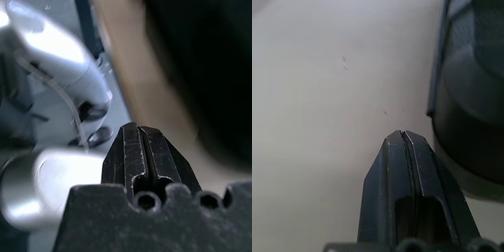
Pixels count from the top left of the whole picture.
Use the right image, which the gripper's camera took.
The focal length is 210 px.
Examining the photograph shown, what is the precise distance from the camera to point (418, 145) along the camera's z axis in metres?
0.075

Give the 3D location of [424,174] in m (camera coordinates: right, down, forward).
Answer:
(0.014, 0.015, 0.065)

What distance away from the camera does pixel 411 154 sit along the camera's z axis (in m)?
0.071

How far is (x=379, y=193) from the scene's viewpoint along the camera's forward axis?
2.39 inches

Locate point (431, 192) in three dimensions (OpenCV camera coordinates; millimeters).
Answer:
(16, 20, 61)

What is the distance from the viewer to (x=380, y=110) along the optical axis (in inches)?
4.68

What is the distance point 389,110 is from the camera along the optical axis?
0.383ft

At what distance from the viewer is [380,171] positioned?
68 millimetres

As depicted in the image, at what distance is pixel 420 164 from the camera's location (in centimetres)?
6.8

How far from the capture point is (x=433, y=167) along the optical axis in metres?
0.068

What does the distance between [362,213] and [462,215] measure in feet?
0.094

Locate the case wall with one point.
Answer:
(501, 105)
